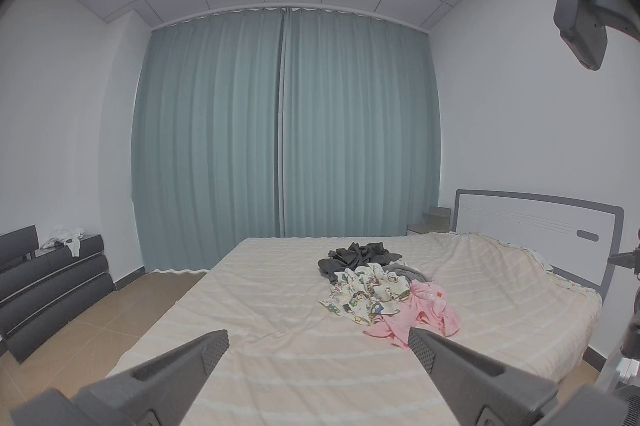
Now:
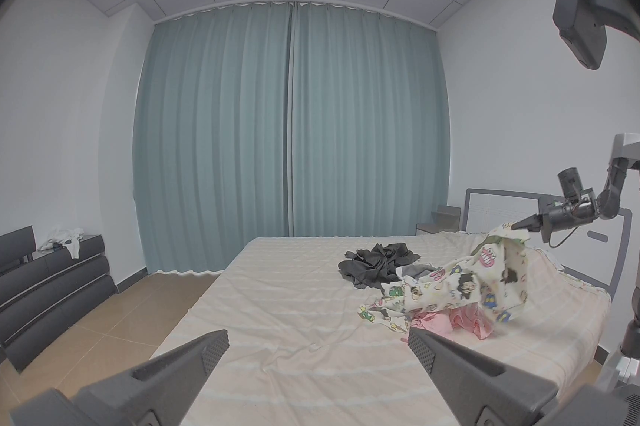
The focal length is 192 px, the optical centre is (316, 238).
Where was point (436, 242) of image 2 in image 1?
[423, 243]
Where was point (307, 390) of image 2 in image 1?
[265, 370]
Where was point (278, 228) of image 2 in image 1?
[270, 228]
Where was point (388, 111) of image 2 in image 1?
[378, 114]
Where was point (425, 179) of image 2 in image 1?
[415, 180]
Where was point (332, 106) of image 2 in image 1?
[322, 110]
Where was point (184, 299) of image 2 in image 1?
[178, 297]
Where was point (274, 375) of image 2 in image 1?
[239, 355]
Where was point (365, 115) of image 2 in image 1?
[354, 119]
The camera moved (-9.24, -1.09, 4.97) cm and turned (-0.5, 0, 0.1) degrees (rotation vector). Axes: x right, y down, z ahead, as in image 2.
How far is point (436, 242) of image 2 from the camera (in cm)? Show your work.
Match in image 1: (423, 243)
Lens distortion: too large to triangulate
Depth ≈ 132.4 cm
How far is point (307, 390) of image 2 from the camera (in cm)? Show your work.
Match in image 1: (265, 370)
Lens distortion: too large to triangulate
Depth ≈ 30.7 cm
